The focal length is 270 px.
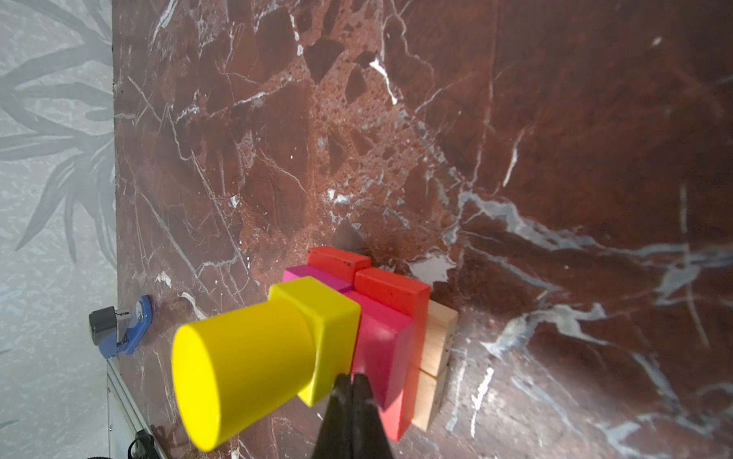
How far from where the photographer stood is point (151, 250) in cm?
34.7

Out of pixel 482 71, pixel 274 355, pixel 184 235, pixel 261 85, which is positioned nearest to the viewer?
pixel 274 355

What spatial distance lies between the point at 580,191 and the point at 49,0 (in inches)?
27.78

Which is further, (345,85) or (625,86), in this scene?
(345,85)

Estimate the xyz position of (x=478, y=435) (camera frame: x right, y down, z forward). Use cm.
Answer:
(4.8, 8.4, 12.4)

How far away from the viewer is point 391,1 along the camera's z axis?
0.446 feet

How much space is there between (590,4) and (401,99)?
0.070m

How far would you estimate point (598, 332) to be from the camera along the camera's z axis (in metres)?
0.100

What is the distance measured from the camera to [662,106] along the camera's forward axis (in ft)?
0.293

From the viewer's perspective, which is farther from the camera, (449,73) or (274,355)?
(449,73)

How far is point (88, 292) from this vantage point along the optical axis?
488mm

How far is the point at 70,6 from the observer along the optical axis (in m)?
0.407

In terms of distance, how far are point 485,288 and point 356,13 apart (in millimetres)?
145

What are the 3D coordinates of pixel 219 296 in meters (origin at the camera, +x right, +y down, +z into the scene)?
(-0.139, 0.058, 0.248)

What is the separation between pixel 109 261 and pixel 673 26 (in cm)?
73.5

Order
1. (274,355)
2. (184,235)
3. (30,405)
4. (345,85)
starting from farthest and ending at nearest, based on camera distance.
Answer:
(30,405), (184,235), (345,85), (274,355)

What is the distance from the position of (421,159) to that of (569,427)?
11.2 cm

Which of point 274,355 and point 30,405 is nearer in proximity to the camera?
point 274,355

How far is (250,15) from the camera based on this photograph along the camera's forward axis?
200 millimetres

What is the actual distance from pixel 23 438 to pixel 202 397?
76.4 cm

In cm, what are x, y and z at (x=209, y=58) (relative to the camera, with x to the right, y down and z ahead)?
(-14.2, -14.3, 23.7)

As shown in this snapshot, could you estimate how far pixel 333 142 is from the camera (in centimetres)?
16.1

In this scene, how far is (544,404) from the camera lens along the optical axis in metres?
0.110
